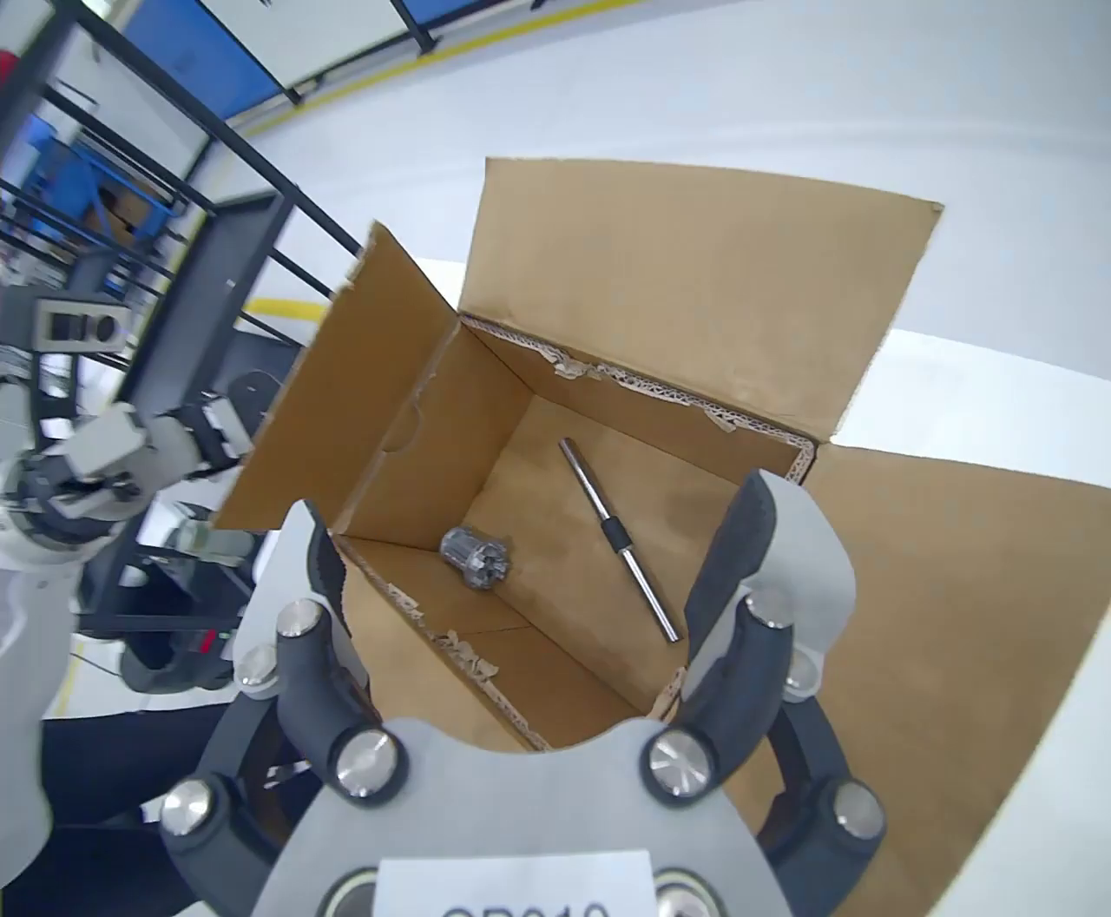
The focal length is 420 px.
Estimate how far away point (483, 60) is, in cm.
206.4
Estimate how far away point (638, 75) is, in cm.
154.8
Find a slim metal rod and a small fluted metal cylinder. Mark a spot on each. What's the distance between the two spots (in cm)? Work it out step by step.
Slim metal rod: at (617, 538), depth ≈ 39.1 cm
Small fluted metal cylinder: at (476, 564), depth ≈ 40.0 cm
Gap in the image plane ≈ 13.5 cm
Depth gap = 40.0 − 39.1 = 0.9 cm
Total distance = √(gap in the image plane² + depth gap²) = √(13.5² + 0.9²) = 13.5 cm
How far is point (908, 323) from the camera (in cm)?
88.4
